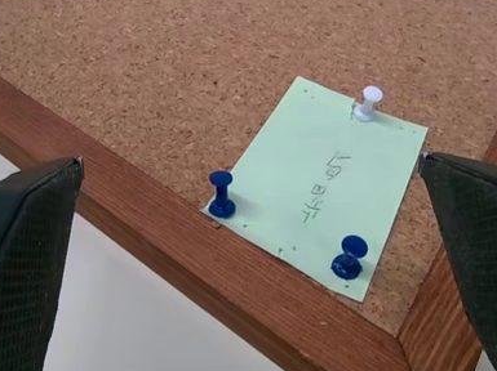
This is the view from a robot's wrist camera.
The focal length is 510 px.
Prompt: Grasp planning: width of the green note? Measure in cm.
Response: 5.0 cm

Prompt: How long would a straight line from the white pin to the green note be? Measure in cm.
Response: 3.6 cm

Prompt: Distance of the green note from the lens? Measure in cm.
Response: 15.9 cm

